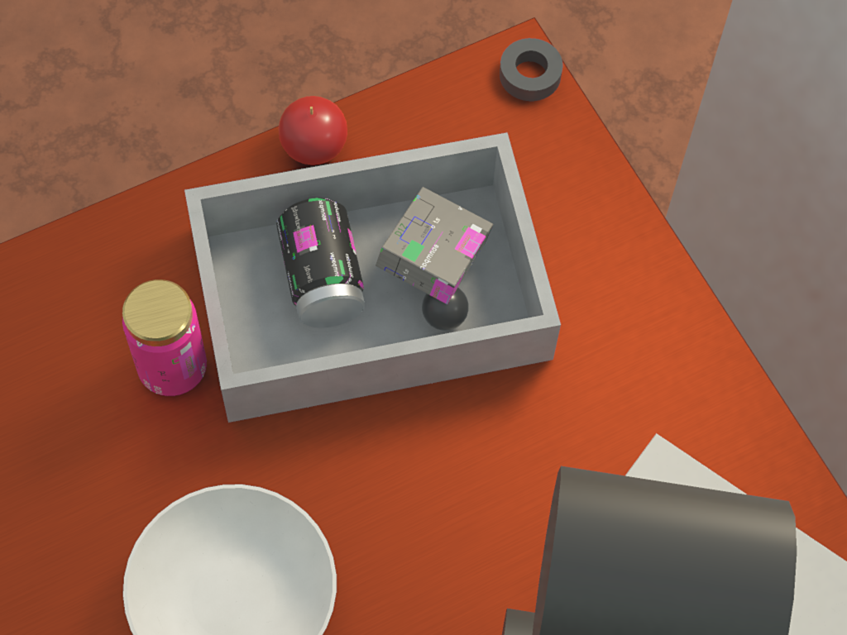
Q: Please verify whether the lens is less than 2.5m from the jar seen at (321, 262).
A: Yes
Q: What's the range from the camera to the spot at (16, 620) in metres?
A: 1.47
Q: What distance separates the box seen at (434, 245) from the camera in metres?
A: 1.55
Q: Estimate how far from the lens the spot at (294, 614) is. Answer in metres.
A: 1.47
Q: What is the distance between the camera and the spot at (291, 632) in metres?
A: 1.46
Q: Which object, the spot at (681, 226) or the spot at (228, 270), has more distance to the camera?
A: spot at (681, 226)
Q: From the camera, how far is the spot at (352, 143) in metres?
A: 1.67
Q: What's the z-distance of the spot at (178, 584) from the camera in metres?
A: 1.48
